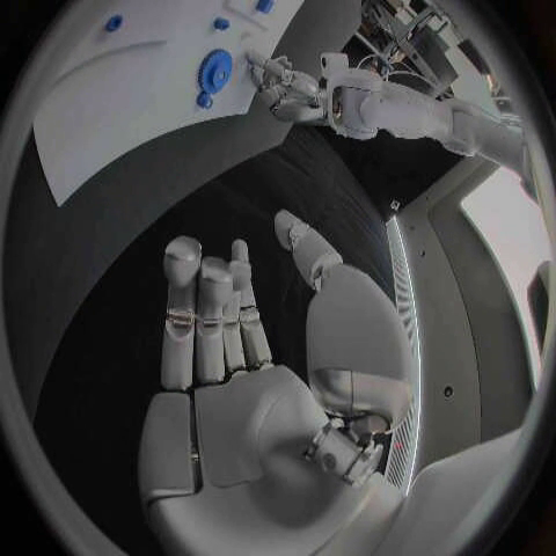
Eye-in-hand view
The spot at pixel [207, 112] appears at a camera distance of 0.201 m.
The spot at pixel [178, 169] appears at a camera distance of 0.246 m.
The spot at pixel [283, 131] appears at a camera distance of 0.587 m.
The spot at pixel [222, 114] appears at a camera distance of 0.234 m.
The spot at pixel [197, 154] appears at a camera distance of 0.266 m.
